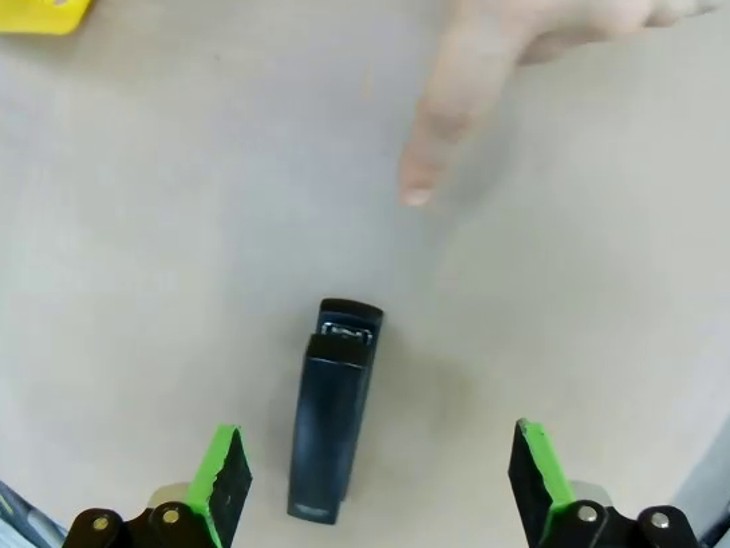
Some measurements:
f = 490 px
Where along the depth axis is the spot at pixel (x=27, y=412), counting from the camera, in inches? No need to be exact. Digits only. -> 11
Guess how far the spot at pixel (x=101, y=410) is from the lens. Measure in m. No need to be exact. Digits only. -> 0.26
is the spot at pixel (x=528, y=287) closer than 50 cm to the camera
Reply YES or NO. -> YES.
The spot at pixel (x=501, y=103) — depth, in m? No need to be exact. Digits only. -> 0.20
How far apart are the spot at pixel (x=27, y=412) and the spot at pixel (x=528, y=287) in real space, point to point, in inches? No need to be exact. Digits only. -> 13
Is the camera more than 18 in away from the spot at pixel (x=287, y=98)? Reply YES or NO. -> NO.
